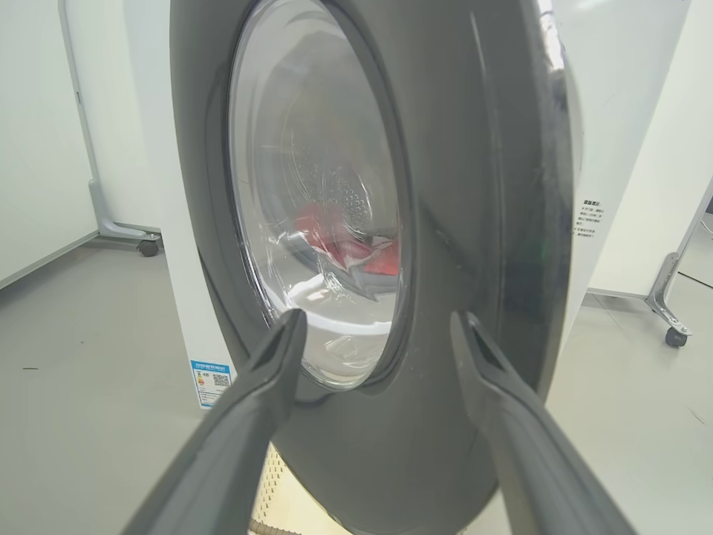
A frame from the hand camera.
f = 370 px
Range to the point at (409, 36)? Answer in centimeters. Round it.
11

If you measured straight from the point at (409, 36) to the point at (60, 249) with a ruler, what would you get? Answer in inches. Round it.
46

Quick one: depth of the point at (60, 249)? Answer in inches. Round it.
38

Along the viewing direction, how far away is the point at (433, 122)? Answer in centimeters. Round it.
11

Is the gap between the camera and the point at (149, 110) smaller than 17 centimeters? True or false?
false

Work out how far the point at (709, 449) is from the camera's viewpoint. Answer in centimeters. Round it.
62

